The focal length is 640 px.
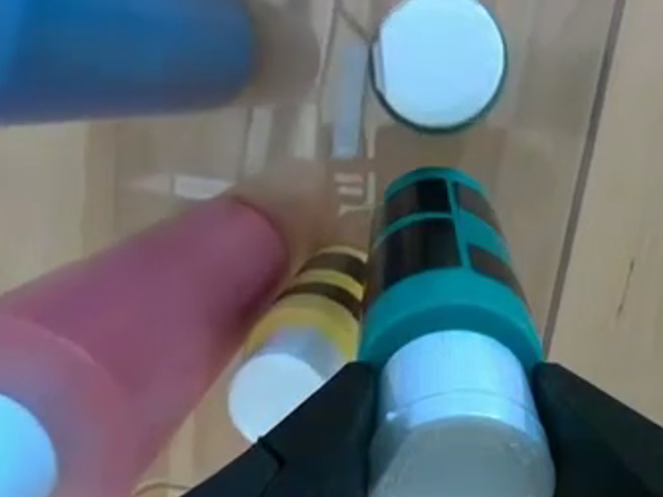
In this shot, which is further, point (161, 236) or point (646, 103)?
point (646, 103)

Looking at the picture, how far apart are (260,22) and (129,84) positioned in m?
0.099

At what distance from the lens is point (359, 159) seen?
0.242 metres

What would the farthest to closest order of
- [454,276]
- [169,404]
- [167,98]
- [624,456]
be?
[167,98] > [169,404] > [454,276] > [624,456]

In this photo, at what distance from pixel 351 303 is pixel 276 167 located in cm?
8.0

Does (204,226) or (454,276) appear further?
(204,226)

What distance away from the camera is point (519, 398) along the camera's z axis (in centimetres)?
8.8

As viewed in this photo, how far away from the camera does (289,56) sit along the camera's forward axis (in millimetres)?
237

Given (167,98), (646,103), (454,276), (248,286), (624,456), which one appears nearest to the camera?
(624,456)

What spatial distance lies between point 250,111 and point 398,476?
18.2 centimetres

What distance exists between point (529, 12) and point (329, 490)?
20.0 centimetres

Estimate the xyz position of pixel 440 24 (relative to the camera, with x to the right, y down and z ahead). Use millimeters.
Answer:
(22, -45, 130)

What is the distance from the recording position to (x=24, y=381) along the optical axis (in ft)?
0.380

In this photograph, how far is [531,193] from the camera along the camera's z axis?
23.4 cm

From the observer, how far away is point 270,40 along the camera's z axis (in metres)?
0.237

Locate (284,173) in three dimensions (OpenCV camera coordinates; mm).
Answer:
(-17, -28, 247)

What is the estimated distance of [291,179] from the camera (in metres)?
0.247

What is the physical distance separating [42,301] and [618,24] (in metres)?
0.198

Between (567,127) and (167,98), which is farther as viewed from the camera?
(567,127)

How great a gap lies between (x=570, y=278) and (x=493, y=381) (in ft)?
0.544

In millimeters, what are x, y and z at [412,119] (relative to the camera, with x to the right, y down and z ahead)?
(17, -27, 136)

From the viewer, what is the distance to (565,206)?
0.764 ft

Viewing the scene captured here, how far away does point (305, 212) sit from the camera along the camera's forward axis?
24.9cm
